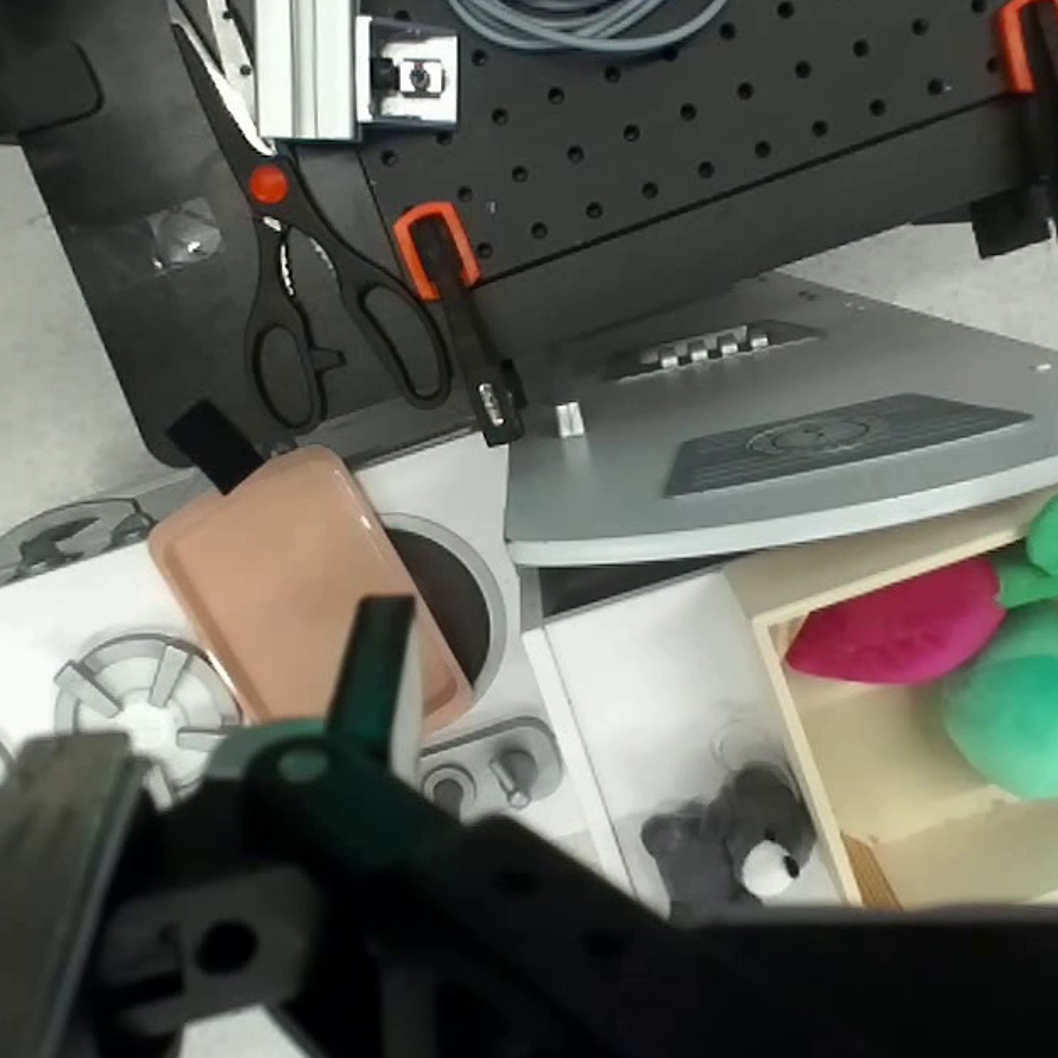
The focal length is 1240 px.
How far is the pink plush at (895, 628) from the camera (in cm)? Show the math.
Physical size ≈ 3.4 cm
Opposite edges: (881, 588), (914, 682)
Apparent size = √((914 - 881)² + (682 - 588)²) = 100 px
Distance = focal length × physical size / apparent size = 1240 × 3.4 / 100 = 42.2 cm
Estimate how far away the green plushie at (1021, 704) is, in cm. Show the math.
Physical size ≈ 6.3 cm
Opposite edges: (1013, 615), (1030, 798)
Apparent size = √((1030 - 1013)² + (798 - 615)²) = 184 px
Distance = focal length × physical size / apparent size = 1240 × 6.3 / 184 = 42.5 cm
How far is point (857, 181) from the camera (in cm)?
54.1
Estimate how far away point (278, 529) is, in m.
0.85
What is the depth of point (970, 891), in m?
0.44
